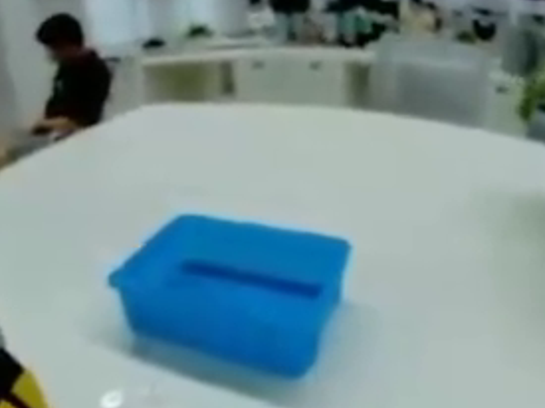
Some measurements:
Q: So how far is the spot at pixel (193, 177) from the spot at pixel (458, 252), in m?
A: About 0.40 m
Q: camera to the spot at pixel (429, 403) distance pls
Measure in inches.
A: About 10 in
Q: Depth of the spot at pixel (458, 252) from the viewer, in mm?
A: About 437 mm
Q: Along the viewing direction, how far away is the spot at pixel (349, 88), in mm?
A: About 2590 mm
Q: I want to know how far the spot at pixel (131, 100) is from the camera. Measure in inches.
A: About 124 in
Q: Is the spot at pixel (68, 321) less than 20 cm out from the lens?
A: No
